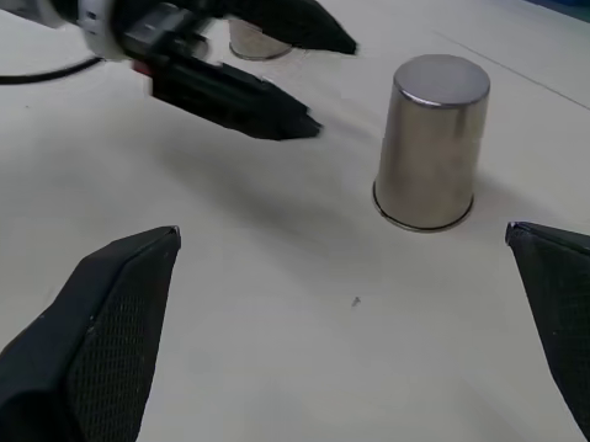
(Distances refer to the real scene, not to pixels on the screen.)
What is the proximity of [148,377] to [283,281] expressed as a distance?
0.553 ft

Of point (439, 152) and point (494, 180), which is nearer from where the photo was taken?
point (439, 152)

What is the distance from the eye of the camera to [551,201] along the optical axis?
10.85 inches

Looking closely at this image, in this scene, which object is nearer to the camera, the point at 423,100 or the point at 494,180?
the point at 423,100

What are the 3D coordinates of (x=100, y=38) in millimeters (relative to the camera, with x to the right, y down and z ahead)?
(-85, -80, 207)

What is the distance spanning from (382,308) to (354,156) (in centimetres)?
11.0

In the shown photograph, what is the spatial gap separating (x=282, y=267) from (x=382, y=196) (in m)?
0.070

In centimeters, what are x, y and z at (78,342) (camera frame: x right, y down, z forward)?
(-2.8, 1.6, 6.2)

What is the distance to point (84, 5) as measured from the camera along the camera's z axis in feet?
0.650

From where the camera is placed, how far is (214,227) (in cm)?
27.6

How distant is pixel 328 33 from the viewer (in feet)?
0.840

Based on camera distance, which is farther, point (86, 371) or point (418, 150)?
point (418, 150)

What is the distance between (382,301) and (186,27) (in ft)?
0.508

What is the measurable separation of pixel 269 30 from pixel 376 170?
0.105 m

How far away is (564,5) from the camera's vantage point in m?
0.425

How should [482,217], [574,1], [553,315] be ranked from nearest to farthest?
1. [553,315]
2. [482,217]
3. [574,1]

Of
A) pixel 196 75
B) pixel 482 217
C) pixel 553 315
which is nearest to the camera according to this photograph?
pixel 553 315

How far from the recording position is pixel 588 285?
0.077 meters

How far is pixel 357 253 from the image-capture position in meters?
0.261

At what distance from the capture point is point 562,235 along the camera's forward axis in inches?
3.48

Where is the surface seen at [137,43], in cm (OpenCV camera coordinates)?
(-6.4, -7.2, 19.2)

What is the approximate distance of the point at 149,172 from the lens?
308 millimetres

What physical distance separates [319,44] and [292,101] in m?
0.070
